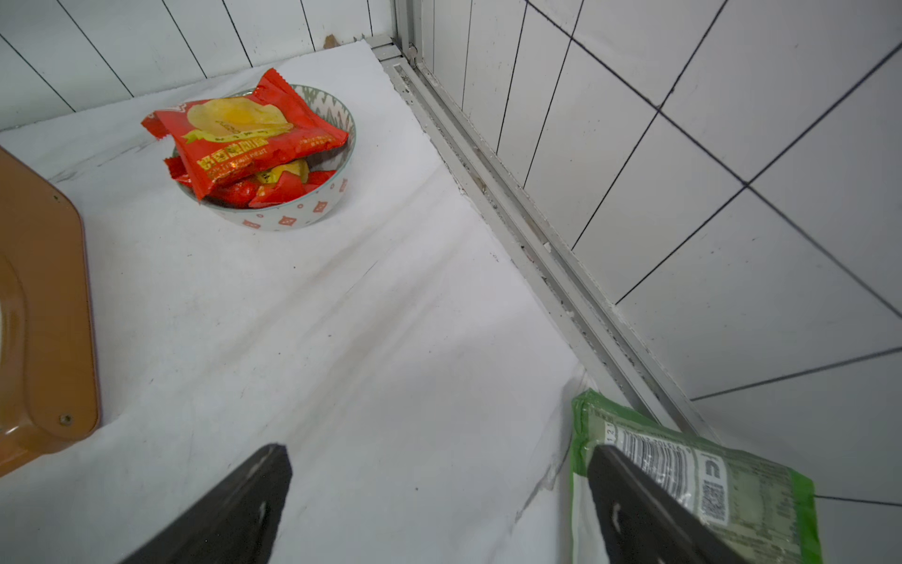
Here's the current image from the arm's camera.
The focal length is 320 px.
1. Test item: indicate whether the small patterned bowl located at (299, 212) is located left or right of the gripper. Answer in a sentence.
That's left.
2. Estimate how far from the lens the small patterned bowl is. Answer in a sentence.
The small patterned bowl sits about 20.3cm away.
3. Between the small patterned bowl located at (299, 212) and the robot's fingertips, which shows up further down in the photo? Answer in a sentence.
In the photo, the robot's fingertips appear further down.
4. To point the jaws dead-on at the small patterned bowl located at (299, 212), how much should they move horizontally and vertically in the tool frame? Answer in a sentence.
It's 9.2cm to the left and 3.5cm up.
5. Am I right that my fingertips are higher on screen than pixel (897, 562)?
Yes.
